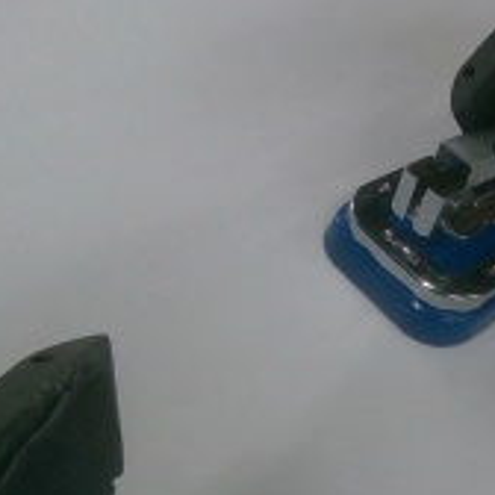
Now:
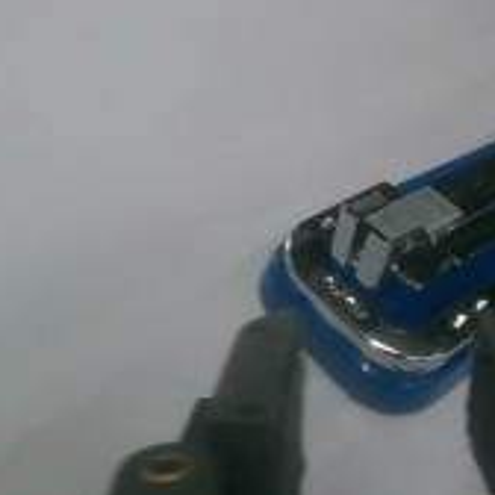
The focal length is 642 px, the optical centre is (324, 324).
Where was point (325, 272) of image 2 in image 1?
[384, 226]
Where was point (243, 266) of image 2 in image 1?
[309, 224]
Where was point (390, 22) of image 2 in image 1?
[430, 19]
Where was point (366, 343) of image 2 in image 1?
[419, 285]
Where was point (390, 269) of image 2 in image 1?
[440, 224]
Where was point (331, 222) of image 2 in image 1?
[388, 186]
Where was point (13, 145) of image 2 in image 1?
[109, 117]
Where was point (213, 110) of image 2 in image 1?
[277, 92]
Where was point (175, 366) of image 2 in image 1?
[256, 302]
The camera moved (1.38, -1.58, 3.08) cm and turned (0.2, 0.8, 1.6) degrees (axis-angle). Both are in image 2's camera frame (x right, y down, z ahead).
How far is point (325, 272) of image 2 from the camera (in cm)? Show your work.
Match in image 1: (384, 226)
Lens distortion: small
Corrected for the turn = (384, 226) rotated by (-0.2, -0.8, -1.6) degrees = (372, 227)
Parallax in x = 372 − 325 = 47 px
Pixels from centre = 372 − 324 = 48 px
Depth = (focal length × move right − pixels from centre × move ahead) ÷ parallax = (642 × 1.38 − 48 × 3.08) ÷ 47 = (885.96 − 147.84) ÷ 47 = 738.12 ÷ 47 = 15.7 cm
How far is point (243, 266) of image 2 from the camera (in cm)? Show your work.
Match in image 1: (309, 224)
Lens distortion: small
Corrected for the turn = (309, 224) rotated by (-0.2, -0.8, -1.6) degrees = (297, 227)
Parallax in x = 297 − 243 = 54 px
Pixels from centre = 297 − 324 = -27 px
Depth = (focal length × move right − pixels from centre × move ahead) ÷ parallax = (642 × 1.38 − (-27) × 3.08) ÷ 54 = (885.96 − (-83.16)) ÷ 54 = 969.12 ÷ 54 = 17.9 cm
